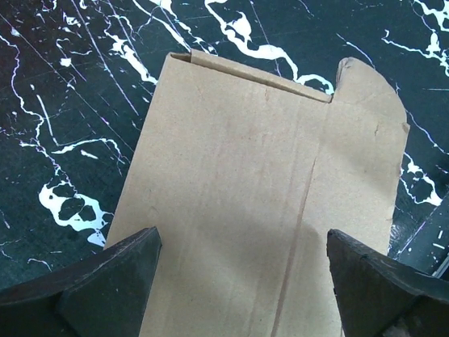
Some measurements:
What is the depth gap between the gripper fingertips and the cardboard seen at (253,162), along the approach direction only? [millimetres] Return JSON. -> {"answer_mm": 34}
